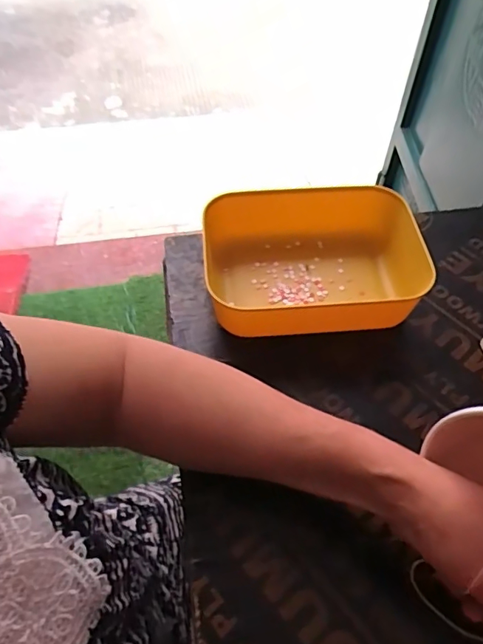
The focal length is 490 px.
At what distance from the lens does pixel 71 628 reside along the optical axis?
0.796 feet

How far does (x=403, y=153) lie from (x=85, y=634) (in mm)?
1340

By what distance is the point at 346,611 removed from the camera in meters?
0.314

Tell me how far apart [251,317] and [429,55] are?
42.39 inches

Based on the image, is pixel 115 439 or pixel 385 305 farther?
pixel 385 305

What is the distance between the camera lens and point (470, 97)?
36.84 inches

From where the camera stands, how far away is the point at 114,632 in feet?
0.916

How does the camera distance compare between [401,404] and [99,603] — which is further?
[401,404]

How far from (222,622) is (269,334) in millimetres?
217

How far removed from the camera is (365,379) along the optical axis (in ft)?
1.365

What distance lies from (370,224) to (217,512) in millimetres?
305

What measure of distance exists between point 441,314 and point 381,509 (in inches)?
9.15

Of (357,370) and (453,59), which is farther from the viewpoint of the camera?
(453,59)

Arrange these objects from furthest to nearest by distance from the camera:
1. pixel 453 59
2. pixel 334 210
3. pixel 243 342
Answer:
1. pixel 453 59
2. pixel 334 210
3. pixel 243 342

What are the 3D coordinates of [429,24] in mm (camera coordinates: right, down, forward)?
(426, -675, 1109)

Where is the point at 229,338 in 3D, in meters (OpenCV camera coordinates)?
(-0.011, 0.015, 0.437)

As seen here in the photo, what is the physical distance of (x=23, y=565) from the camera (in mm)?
226

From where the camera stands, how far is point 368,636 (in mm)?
306

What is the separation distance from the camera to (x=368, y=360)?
0.424m

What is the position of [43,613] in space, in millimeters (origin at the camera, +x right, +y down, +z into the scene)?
(-94, 138, 232)

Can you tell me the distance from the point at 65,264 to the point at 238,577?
1.389 meters

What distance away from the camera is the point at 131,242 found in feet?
5.518

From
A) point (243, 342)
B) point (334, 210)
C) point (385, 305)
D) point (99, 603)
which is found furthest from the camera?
point (334, 210)
